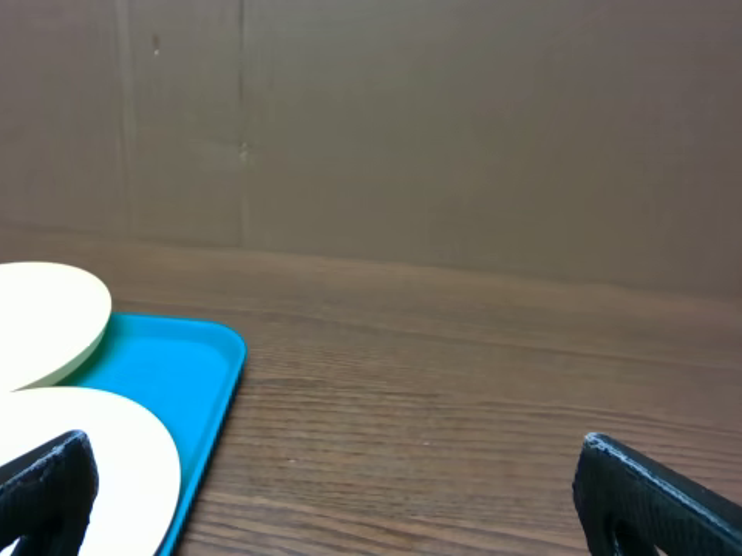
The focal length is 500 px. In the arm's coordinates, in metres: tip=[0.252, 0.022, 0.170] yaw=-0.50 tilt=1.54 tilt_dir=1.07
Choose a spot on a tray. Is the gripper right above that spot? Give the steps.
Tray: at (190, 363)
Spot straight below the gripper: below the picture
Offset right in the picture ~ -0.108 m
Offset up in the picture ~ 0.267 m
Picture right, in the arm's axes = (cos(yaw), sin(yaw)) = (cos(-0.50), sin(-0.50)) = (0.878, -0.479)
Picture up, in the arm's axes = (-sin(yaw), cos(yaw)) = (0.479, 0.878)
Move = offset right * picture right + offset up * picture up = -0.108 * (0.878, -0.479) + 0.267 * (0.479, 0.878) = (0.033, 0.286) m
New position = tip + move = (0.252, 0.022) + (0.033, 0.286) = (0.285, 0.308) m
Length of the move = sqrt(0.033**2 + 0.286**2) = 0.288 m
Lined up (within 0.02 m)? 0.288 >= 0.02, so no
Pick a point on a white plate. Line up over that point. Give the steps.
White plate: at (132, 464)
Spot straight below the gripper: below the picture
Offset right in the picture ~ -0.111 m
Offset up in the picture ~ 0.148 m
Picture right, in the arm's axes = (cos(yaw), sin(yaw)) = (cos(-0.50), sin(-0.50)) = (0.878, -0.479)
Picture up, in the arm's axes = (-sin(yaw), cos(yaw)) = (0.479, 0.878)
Move = offset right * picture right + offset up * picture up = -0.111 * (0.878, -0.479) + 0.148 * (0.479, 0.878) = (-0.027, 0.183) m
New position = tip + move = (0.252, 0.022) + (-0.027, 0.183) = (0.225, 0.205) m
Length of the move = sqrt((-0.027)**2 + 0.183**2) = 0.185 m
Lined up before moving (within 0.02 m)? 0.185 >= 0.02, so no
